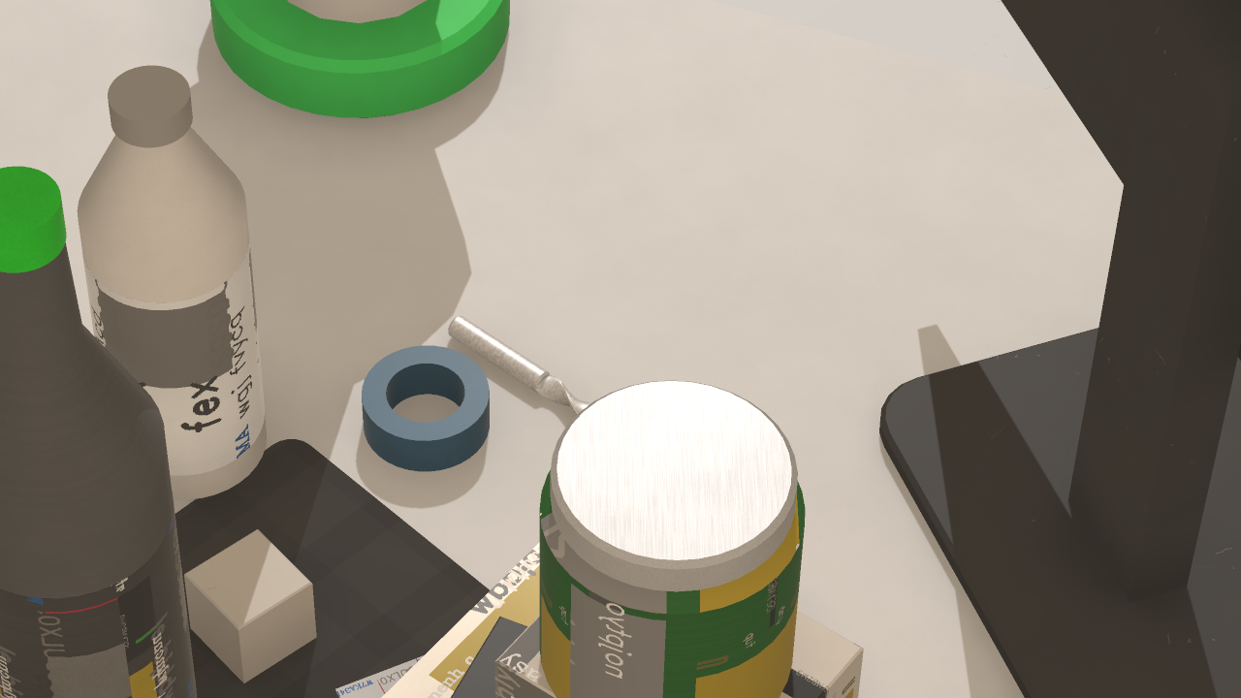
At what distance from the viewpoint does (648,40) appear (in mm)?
1573

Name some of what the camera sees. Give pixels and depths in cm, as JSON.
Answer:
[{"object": "cube", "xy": [250, 605], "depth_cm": 130.5}]

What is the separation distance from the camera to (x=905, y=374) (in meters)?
1.438

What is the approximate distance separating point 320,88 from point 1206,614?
0.455 metres

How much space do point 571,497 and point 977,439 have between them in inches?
14.12

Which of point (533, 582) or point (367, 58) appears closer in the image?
point (533, 582)

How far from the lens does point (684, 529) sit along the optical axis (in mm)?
1073

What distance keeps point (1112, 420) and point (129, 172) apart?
0.381 m

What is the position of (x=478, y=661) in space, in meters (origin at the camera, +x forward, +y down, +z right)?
(1.243, 0.112, -0.051)

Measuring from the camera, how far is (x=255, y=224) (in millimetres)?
1490

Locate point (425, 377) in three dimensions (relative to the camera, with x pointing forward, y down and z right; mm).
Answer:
(1419, 12, -80)

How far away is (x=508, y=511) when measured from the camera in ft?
4.544

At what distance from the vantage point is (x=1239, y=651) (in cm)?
133.1

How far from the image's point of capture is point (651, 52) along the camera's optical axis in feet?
5.143

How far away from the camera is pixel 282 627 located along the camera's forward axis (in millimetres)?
1318

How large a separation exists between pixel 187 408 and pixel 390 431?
8.7cm

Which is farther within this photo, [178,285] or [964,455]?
[964,455]

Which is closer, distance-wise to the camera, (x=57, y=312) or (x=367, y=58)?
(x=57, y=312)
